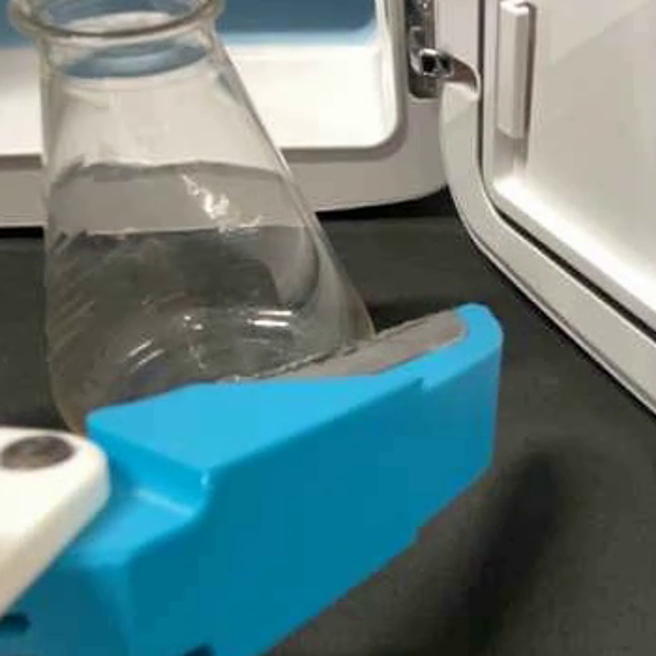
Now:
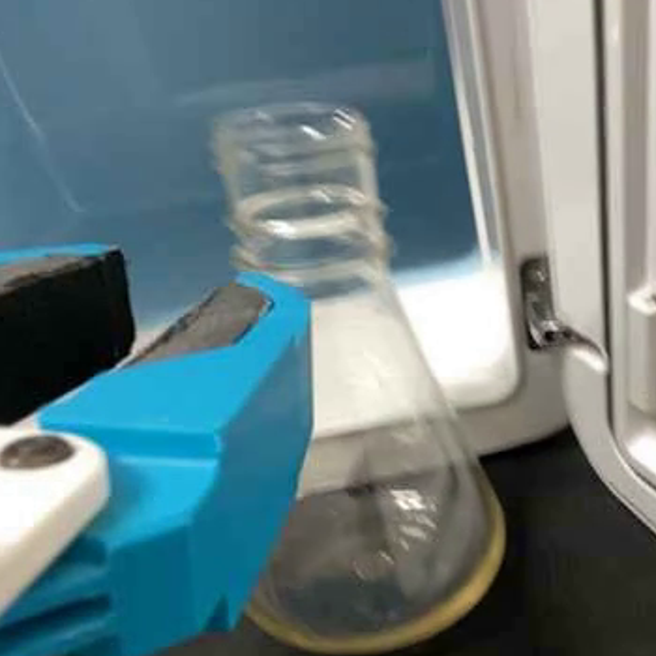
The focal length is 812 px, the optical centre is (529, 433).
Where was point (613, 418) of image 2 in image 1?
[482, 153]
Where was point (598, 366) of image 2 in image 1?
[472, 93]
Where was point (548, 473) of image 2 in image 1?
[422, 234]
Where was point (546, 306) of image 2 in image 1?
[428, 36]
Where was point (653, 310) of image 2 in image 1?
[523, 12]
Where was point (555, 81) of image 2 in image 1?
out of view
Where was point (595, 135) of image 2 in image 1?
out of view
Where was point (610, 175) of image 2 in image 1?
out of view
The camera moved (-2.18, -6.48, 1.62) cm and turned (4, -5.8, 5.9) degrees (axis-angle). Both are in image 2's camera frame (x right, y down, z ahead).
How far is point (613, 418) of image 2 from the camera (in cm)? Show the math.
In image 1: (482, 153)
Lens distortion: small
Without the rotation = (482, 153) rotated by (-4, 5.8, -5.9) degrees = (539, 218)
Shift in y = 218 - 418 = -200 px
Pixels from centre = 218 - 433 = -215 px
Depth = (focal length * move down - pixels from centre * move ahead) / shift = (812 * (-6.48) - (-215) * 1.62) / (-200) = (-5261.76 - (-348.3)) / (-200) = -4913.46 / (-200) = 24.6 cm
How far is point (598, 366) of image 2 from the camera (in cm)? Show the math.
In image 1: (472, 93)
Lens distortion: small
Without the rotation = (472, 93) rotated by (-4, 5.8, -5.9) degrees = (524, 162)
Shift in y = 162 - 366 = -204 px
Pixels from centre = 162 - 433 = -271 px
Depth = (focal length * move down - pixels from centre * move ahead) / shift = (812 * (-6.48) - (-271) * 1.62) / (-204) = (-5261.76 - (-439.02)) / (-204) = -4822.74 / (-204) = 23.6 cm
